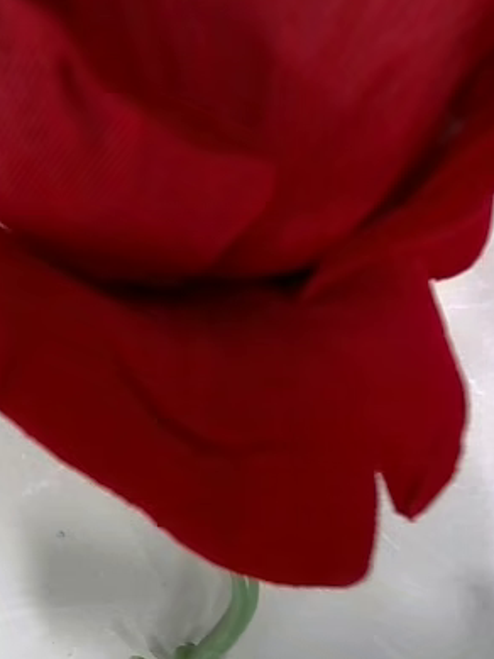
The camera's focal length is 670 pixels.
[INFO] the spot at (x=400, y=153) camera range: 3.3 inches
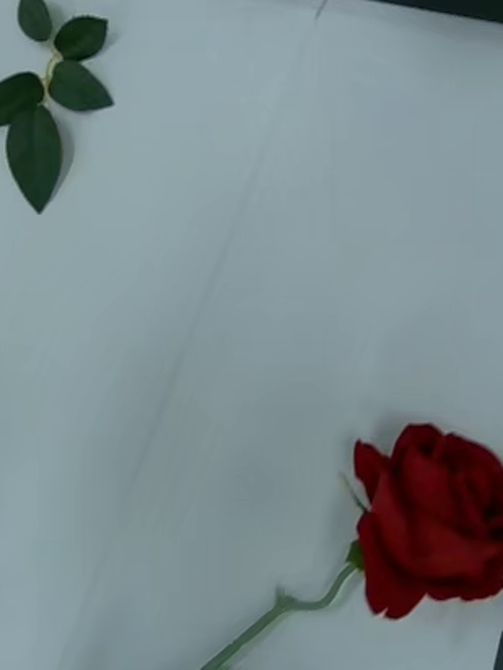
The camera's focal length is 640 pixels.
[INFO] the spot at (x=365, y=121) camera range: 14.8 inches
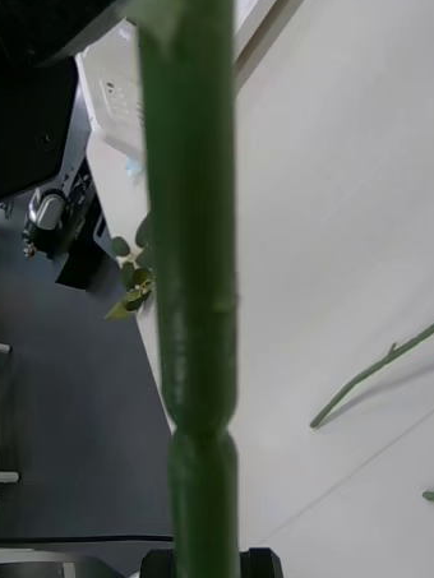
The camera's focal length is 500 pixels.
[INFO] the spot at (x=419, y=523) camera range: 13.7 inches
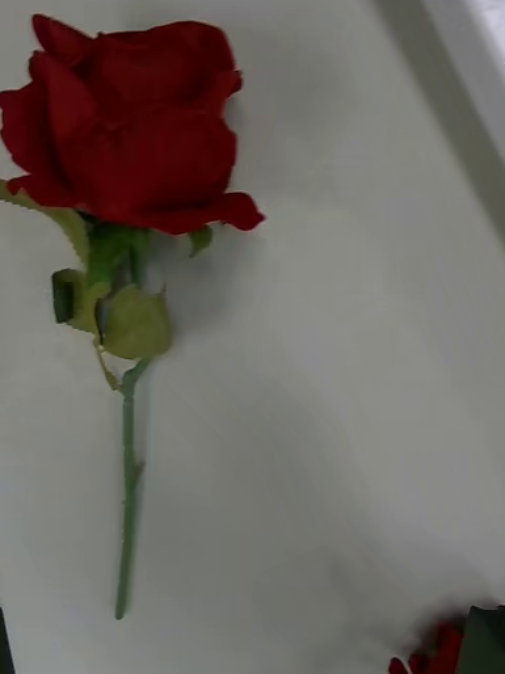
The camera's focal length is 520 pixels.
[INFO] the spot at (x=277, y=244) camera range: 8.7 inches
